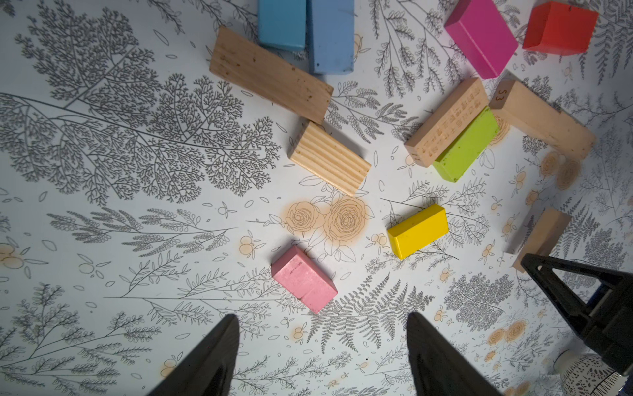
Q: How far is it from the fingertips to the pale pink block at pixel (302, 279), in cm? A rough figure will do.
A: 10
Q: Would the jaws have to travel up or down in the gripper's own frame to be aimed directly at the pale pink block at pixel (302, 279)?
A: down
